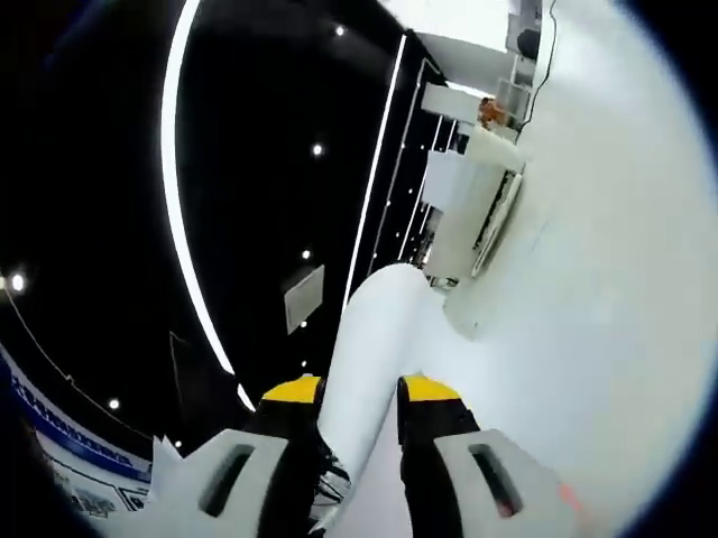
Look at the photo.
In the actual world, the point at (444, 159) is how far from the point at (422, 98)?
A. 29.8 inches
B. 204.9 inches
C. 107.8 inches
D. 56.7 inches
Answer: B. 204.9 inches
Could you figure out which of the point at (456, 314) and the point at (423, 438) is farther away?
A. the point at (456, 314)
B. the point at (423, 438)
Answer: A. the point at (456, 314)
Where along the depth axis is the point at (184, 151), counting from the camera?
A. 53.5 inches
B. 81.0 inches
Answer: A. 53.5 inches
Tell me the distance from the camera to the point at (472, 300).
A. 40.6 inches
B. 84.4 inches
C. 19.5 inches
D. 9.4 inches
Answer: C. 19.5 inches
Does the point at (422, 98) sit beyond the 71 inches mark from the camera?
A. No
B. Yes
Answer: B. Yes
